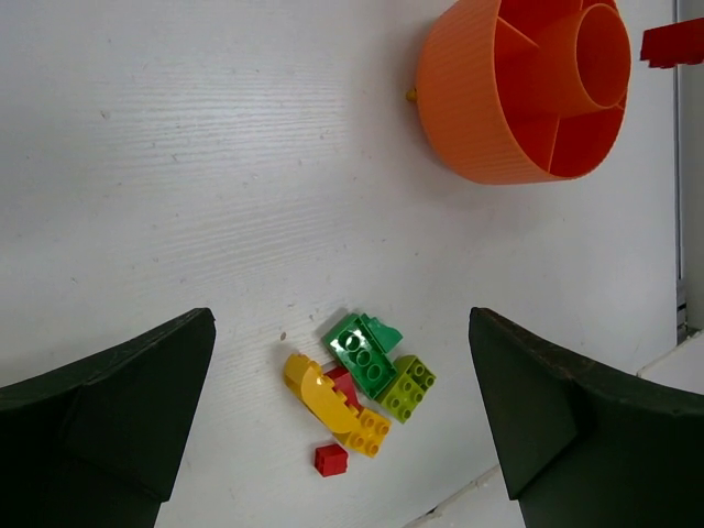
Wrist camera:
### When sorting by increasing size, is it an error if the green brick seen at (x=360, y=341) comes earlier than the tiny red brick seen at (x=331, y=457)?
Yes.

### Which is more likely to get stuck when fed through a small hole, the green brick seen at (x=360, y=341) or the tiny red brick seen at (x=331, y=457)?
The green brick.

